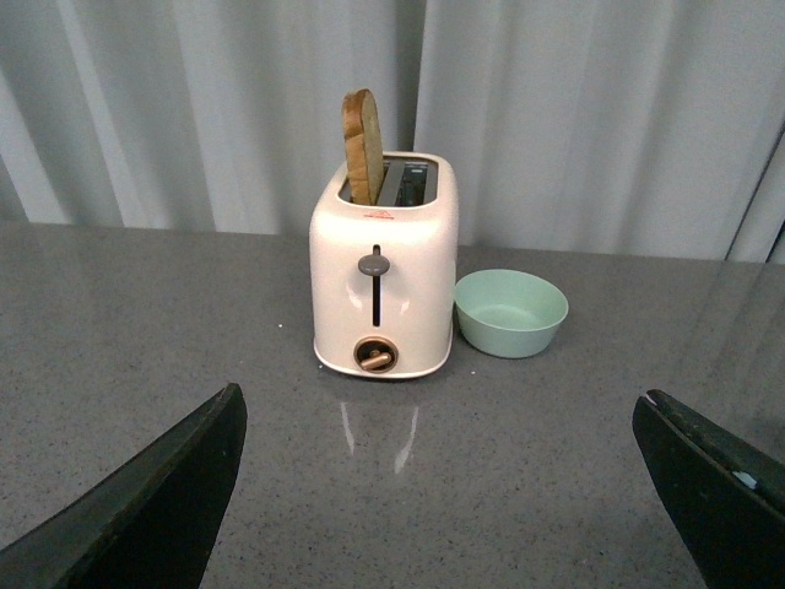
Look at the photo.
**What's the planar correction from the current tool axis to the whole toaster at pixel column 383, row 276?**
2 cm to the left, then 11 cm down.

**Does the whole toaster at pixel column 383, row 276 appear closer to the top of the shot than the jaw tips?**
Yes.

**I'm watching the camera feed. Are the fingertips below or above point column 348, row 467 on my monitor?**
Above.

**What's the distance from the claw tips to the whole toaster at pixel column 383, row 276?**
Approx. 30 cm.

